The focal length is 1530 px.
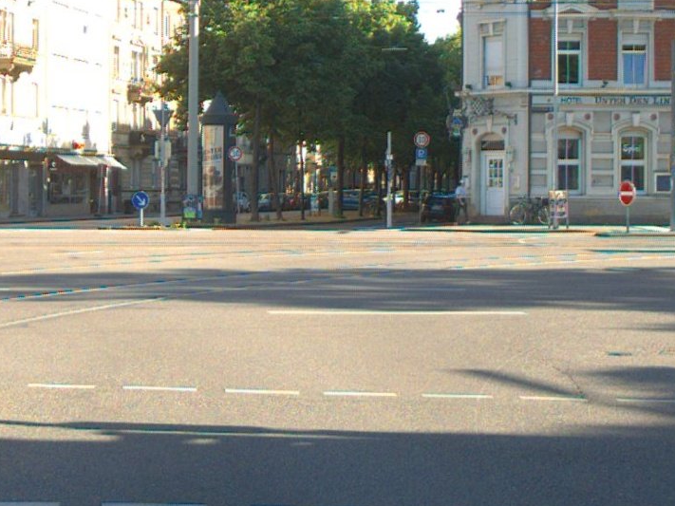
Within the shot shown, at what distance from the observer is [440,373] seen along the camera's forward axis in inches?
473

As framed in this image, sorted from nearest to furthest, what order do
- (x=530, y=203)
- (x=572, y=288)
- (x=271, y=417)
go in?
(x=271, y=417) → (x=572, y=288) → (x=530, y=203)

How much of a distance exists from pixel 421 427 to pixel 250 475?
184 centimetres

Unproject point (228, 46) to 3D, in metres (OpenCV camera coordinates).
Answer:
(-4.83, -8.72, 67.60)

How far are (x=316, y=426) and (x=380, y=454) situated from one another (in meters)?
0.88

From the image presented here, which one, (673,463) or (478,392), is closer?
(673,463)

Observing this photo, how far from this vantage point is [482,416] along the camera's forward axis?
9956 millimetres

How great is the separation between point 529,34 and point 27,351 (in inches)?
1875

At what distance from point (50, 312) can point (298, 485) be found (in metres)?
8.87

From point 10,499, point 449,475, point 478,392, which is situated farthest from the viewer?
point 478,392

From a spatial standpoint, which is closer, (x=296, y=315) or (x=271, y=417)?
(x=271, y=417)

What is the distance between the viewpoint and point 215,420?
9441mm

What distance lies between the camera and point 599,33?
58.7 meters

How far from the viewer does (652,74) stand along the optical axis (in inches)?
2321

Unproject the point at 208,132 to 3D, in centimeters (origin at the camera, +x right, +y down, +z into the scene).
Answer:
(-549, -490, 6489)

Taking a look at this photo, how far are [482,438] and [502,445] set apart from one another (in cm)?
31

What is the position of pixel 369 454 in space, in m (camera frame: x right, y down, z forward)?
(0.17, 1.05, 8.53)

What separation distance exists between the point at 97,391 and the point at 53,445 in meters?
1.97

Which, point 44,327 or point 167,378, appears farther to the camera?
point 44,327

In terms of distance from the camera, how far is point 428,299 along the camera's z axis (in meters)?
18.9

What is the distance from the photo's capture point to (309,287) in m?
20.0

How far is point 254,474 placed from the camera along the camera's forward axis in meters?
7.84

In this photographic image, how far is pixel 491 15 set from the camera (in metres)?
59.5
